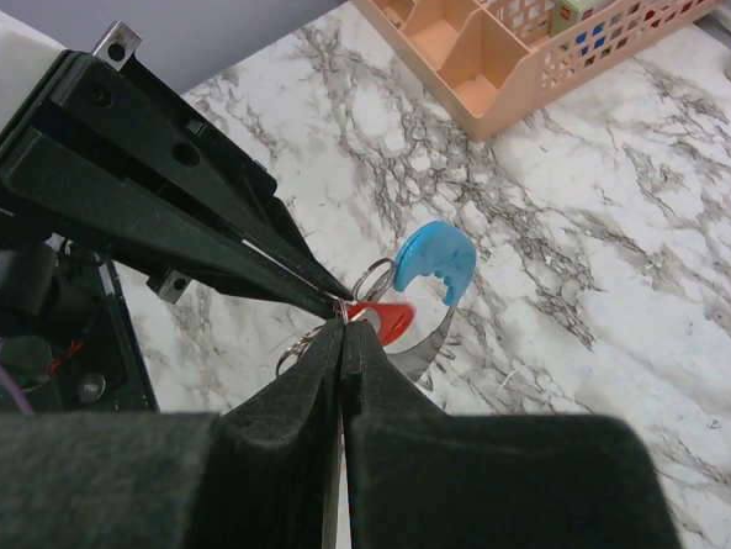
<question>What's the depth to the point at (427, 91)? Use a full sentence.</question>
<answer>Along the camera's viewing axis, the point at (427, 91) is 56.8 cm out.</answer>
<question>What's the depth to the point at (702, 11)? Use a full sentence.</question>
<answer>Along the camera's viewing axis, the point at (702, 11) is 52.4 cm out.</answer>
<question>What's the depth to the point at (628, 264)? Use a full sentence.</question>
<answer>Along the camera's viewing axis, the point at (628, 264) is 44.0 cm out.</answer>
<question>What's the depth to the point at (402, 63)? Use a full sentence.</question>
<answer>Along the camera's viewing axis, the point at (402, 63) is 59.4 cm out.</answer>
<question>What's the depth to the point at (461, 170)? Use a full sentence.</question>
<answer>Along the camera's viewing axis, the point at (461, 170) is 51.6 cm out.</answer>
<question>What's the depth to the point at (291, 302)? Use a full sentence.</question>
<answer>Along the camera's viewing axis, the point at (291, 302) is 18.4 cm out.</answer>
